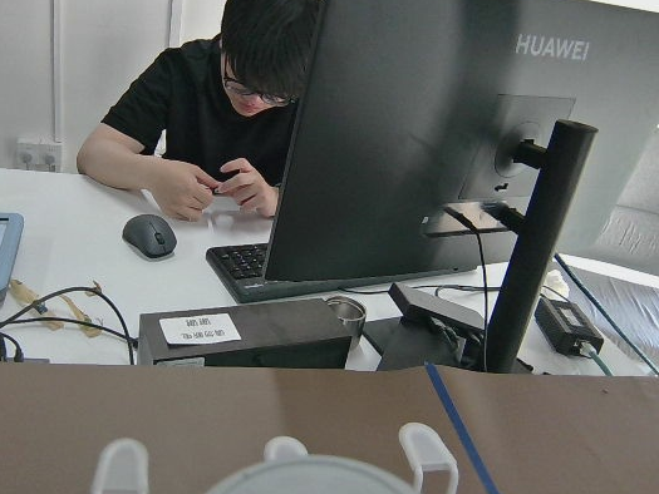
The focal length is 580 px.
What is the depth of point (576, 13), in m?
0.582
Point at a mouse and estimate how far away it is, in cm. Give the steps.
Location: (147, 231)
Opposite edges: (139, 250), (163, 219)
Apparent span = sqrt((163 - 139)**2 + (250 - 219)**2) = 39 px
Physical span ~ 6.4 cm
Depth = focal length * physical span / apparent span = 580 * 6.4 / 39 = 95.2 cm
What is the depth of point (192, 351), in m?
0.596
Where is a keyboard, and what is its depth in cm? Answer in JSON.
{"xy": [236, 265], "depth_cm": 87.1}
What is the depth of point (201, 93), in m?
1.223
